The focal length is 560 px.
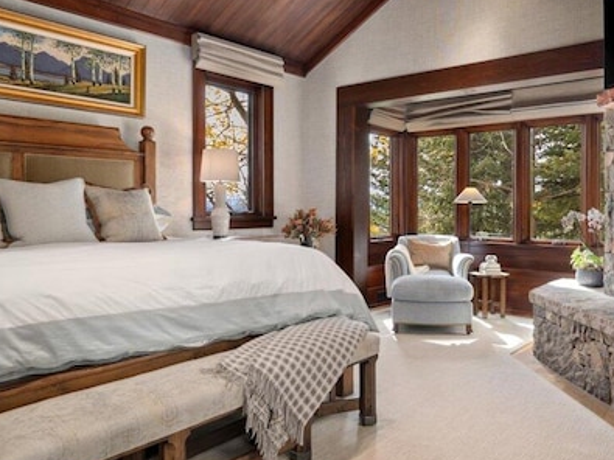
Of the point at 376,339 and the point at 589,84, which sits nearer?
the point at 376,339

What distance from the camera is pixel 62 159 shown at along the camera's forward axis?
13.9 ft

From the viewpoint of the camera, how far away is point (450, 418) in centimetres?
290

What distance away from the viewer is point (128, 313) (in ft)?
8.07

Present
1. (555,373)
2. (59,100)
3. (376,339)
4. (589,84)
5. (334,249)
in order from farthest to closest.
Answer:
(334,249)
(589,84)
(59,100)
(555,373)
(376,339)

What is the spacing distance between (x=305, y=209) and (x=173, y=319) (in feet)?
11.9

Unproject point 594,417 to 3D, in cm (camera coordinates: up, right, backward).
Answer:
(-100, 153, -284)

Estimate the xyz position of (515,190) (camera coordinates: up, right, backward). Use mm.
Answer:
(456, 2405, -6183)

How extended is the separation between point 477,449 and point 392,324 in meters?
2.67

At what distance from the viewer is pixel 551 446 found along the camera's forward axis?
8.28ft

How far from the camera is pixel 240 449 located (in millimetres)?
2680

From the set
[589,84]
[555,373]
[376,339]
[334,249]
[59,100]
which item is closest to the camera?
[376,339]

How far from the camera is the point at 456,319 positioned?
4.84 meters

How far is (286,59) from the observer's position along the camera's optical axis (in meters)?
5.94

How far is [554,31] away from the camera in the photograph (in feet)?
13.8

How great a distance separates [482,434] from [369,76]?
3873 millimetres

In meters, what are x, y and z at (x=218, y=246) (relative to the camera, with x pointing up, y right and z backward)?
(-0.09, -0.48, -3.17)

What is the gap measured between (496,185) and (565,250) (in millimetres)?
1143

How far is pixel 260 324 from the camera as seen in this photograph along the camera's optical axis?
9.58 feet

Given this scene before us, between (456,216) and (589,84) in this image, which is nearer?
(589,84)

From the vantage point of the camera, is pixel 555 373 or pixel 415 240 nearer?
pixel 555 373

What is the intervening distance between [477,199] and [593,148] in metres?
1.32

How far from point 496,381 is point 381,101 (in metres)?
3.06
